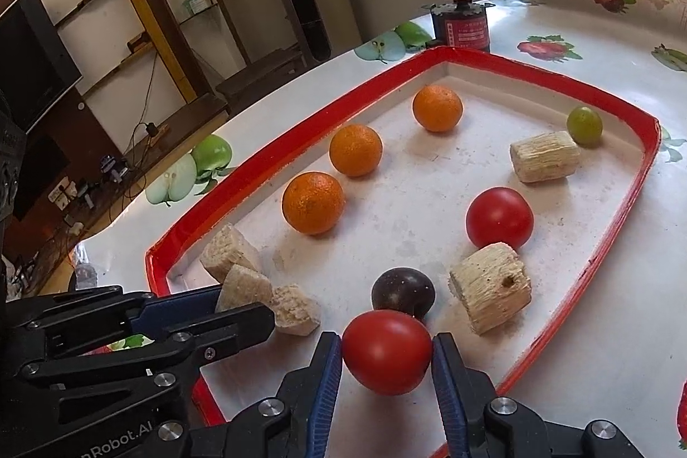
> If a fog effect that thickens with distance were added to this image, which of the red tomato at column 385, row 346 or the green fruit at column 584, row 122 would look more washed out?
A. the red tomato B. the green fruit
B
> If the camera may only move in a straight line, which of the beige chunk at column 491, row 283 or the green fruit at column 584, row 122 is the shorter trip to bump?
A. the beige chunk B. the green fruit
A
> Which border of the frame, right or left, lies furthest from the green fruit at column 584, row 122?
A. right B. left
B
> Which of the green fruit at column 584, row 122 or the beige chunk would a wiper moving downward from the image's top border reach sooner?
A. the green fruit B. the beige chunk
A
